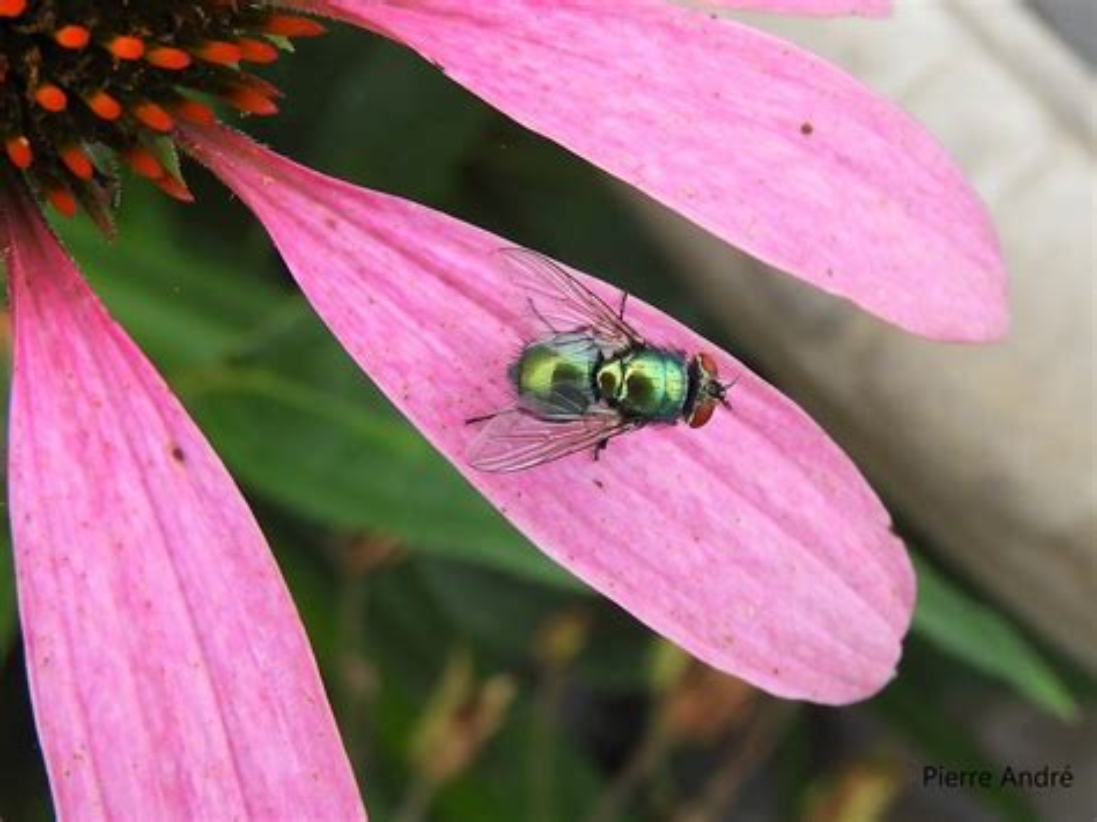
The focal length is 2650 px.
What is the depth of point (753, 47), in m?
0.119
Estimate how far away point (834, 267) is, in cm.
11.5
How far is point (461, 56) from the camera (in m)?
0.120
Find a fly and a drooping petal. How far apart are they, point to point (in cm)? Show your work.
Fly: pixel (586, 376), depth ≈ 11.5 cm
Drooping petal: pixel (651, 498), depth ≈ 11.4 cm
Gap across the image ≈ 0.6 cm
Depth gap = 11.5 − 11.4 = 0.1 cm
Distance = √(gap across the image² + depth gap²) = √(0.6² + 0.1²) = 0.6 cm
